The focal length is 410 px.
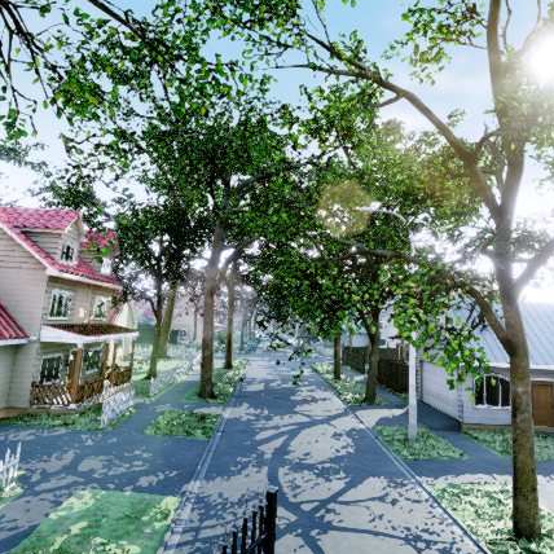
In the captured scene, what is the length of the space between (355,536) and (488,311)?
249 inches

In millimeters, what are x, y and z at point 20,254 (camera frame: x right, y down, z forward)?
(-11675, -1097, 19200)

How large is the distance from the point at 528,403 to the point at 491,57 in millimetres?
8103

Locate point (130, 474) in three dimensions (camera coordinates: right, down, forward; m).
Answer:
(-4.35, 5.83, 12.94)

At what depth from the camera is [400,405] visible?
25404mm

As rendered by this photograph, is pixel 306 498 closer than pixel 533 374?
Yes

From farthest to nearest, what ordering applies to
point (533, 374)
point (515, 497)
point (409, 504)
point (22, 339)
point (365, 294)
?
point (533, 374)
point (22, 339)
point (409, 504)
point (515, 497)
point (365, 294)

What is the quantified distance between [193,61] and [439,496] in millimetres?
13282

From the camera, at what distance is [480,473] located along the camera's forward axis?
14.4m

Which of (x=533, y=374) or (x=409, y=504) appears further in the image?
(x=533, y=374)

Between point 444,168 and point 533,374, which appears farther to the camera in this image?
point 533,374

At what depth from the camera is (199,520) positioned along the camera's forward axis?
10.5m

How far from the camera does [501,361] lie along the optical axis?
19.9m

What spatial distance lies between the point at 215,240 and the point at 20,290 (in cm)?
1058

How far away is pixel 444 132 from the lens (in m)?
9.98

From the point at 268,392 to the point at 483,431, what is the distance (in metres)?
13.7

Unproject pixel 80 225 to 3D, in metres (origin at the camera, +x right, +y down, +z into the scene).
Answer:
(-10.03, -2.69, 21.42)

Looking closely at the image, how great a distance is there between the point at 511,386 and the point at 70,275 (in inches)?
738

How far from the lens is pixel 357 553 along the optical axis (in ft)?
30.4

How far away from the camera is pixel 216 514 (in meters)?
10.8

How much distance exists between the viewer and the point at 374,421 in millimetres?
21705

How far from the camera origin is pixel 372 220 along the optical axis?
25.4m

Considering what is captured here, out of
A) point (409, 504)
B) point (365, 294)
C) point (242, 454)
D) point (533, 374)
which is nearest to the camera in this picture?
point (365, 294)
